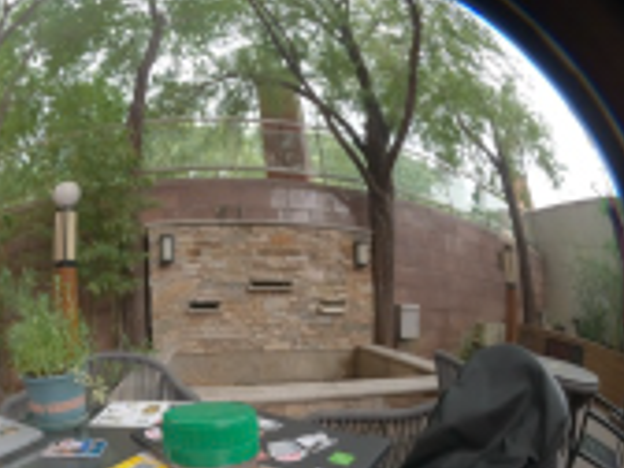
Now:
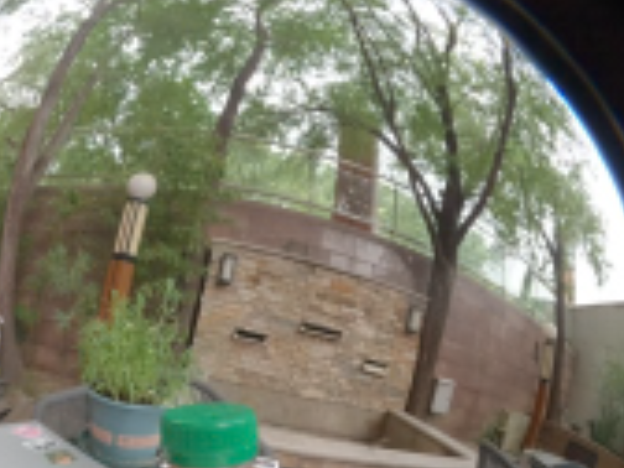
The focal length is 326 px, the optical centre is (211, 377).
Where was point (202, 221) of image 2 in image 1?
[130, 211]
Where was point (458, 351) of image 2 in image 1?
[416, 274]
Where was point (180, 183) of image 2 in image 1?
[103, 181]
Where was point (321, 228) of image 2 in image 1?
[251, 188]
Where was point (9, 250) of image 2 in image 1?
out of view
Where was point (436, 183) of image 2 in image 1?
[356, 119]
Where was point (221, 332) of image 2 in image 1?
[175, 309]
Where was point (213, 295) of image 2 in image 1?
[159, 276]
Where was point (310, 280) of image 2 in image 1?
[248, 240]
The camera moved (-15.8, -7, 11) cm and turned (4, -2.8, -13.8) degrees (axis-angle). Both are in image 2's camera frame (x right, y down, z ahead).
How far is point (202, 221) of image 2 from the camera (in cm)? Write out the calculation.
Same point in image 1: (130, 211)
Lens distortion: too large to triangulate
Depth ≈ 257.4 cm
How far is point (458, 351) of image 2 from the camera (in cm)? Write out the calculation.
Same point in image 1: (416, 274)
Lens distortion: too large to triangulate
Depth ≈ 342.0 cm
